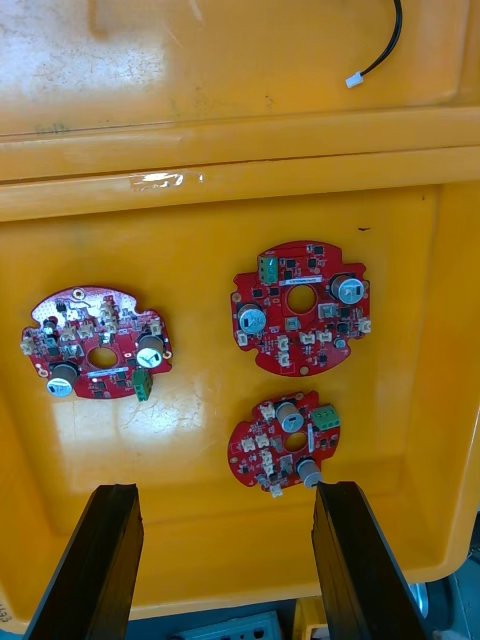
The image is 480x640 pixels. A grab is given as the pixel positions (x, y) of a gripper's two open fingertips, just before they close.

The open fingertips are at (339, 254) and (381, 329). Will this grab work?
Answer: Yes

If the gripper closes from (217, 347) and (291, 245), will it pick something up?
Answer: Yes

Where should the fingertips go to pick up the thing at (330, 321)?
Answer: [[315, 377], [344, 257]]

